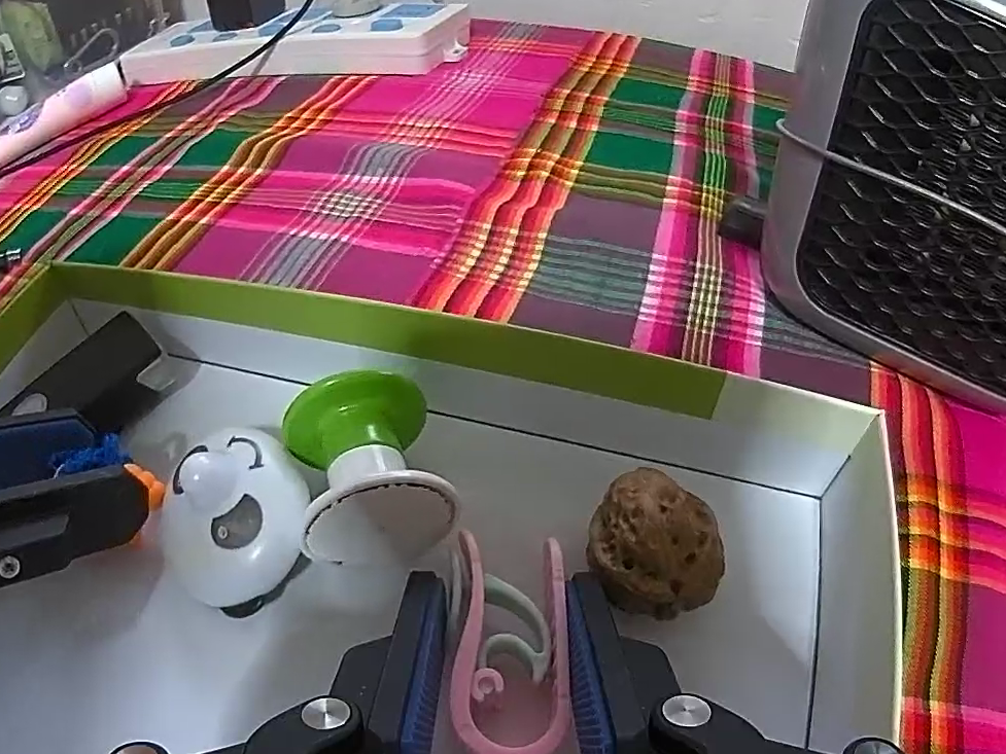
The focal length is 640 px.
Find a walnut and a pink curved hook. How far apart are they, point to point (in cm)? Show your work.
Walnut: at (652, 557), depth ~ 11.4 cm
Pink curved hook: at (503, 731), depth ~ 11.3 cm
Difference in the image plane ~ 4.4 cm
Depth difference = 11.4 - 11.3 = 0.1 cm
Distance = sqrt(difference in the image plane**2 + depth difference**2) = sqrt(4.4**2 + 0.1**2) = 4.4 cm
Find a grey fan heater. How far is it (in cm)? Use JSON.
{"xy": [976, 186], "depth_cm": 11.5}
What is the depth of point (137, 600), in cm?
13.3
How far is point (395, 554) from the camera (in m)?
0.133
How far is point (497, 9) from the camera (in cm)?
42.7
